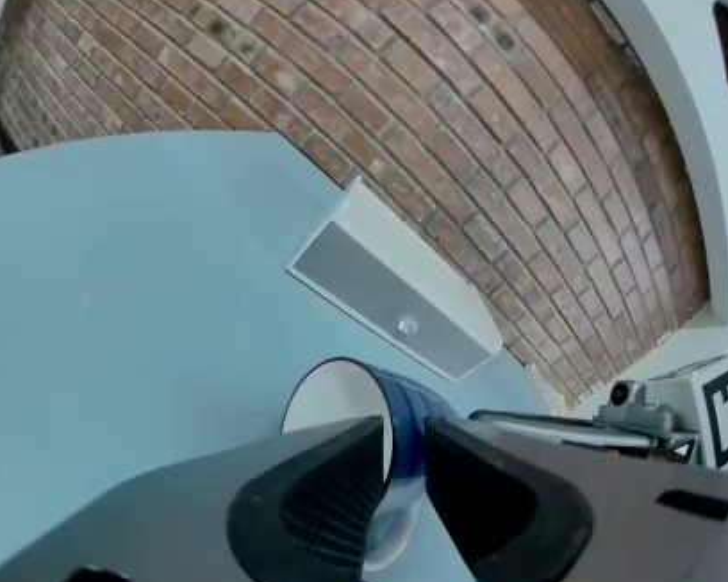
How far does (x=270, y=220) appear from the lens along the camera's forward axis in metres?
0.277

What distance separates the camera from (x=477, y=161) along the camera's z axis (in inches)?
18.40

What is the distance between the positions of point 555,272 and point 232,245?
0.659 m

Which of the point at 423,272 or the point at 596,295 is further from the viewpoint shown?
the point at 596,295

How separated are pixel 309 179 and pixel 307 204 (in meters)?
0.100

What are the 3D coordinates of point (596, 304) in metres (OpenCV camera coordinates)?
(0.627, 0.038, 0.571)

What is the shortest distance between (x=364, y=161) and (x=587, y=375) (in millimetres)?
935

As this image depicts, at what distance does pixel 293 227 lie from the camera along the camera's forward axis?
301 millimetres

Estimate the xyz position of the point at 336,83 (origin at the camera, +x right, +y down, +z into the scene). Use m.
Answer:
(-0.061, -0.388, 0.432)

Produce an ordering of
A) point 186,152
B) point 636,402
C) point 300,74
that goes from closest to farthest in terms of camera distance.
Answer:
point 636,402 → point 186,152 → point 300,74

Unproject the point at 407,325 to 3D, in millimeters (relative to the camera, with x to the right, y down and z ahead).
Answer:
(42, 34, 254)

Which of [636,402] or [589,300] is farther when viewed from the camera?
[589,300]

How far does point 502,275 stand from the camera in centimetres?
57.3

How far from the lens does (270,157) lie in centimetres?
38.5

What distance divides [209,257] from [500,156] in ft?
1.716

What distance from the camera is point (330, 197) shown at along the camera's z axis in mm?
456

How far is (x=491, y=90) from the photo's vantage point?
39.8 cm

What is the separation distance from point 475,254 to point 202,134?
1.760 ft

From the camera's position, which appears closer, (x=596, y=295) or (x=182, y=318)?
(x=182, y=318)

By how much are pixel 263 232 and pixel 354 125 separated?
34.3cm

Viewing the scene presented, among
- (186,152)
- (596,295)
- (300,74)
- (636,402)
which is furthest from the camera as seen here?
(596,295)

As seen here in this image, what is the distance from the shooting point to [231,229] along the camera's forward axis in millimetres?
224

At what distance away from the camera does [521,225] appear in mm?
512
